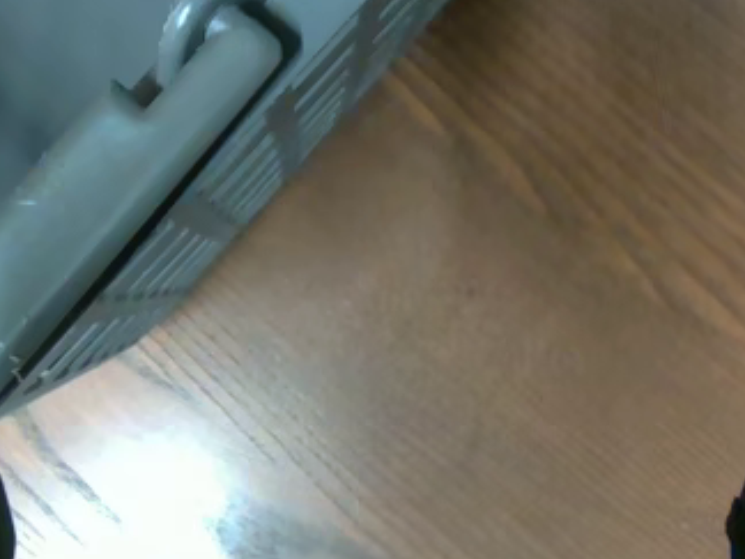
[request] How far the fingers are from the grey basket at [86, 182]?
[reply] about 0.082 m
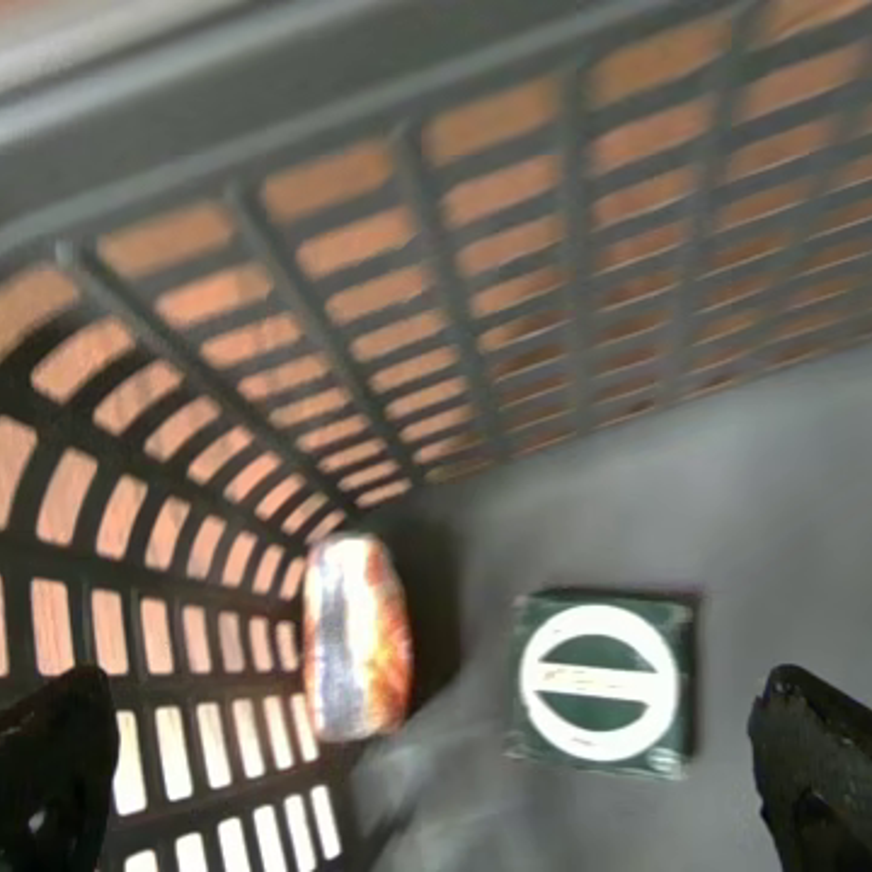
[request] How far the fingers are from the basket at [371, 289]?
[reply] about 0.132 m
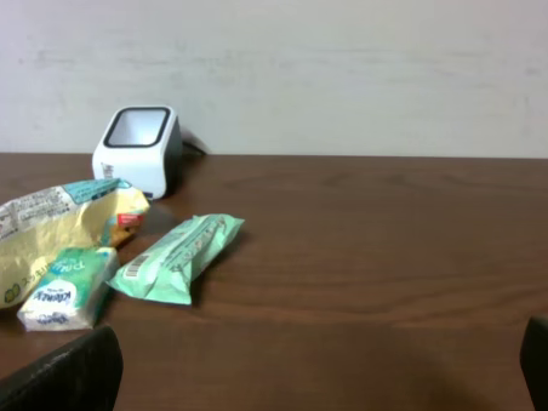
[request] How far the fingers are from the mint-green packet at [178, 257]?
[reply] about 0.271 m
